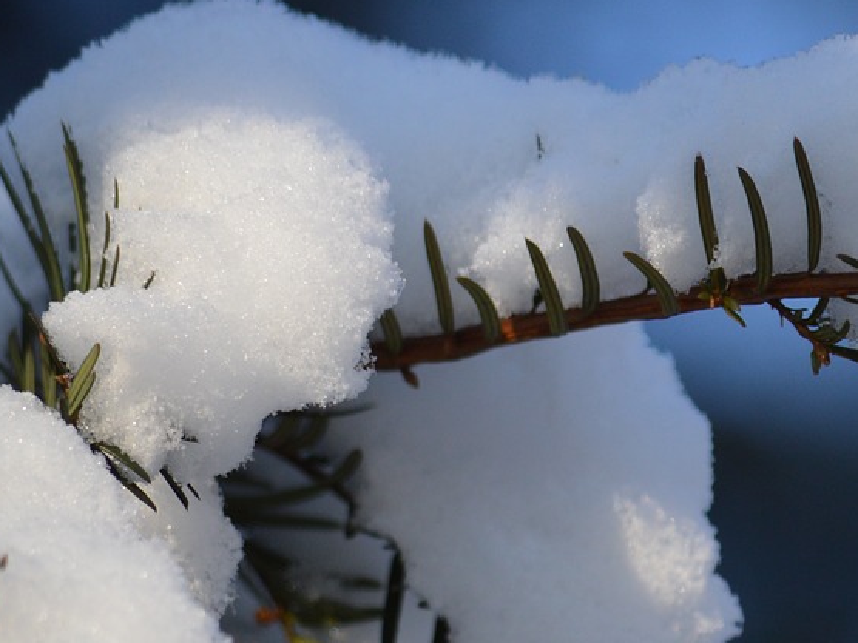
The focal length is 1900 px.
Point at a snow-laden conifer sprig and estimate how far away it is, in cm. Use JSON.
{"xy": [59, 282], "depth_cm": 35.0}
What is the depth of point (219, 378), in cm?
31.8
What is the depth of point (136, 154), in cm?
36.2
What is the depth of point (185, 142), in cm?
36.2
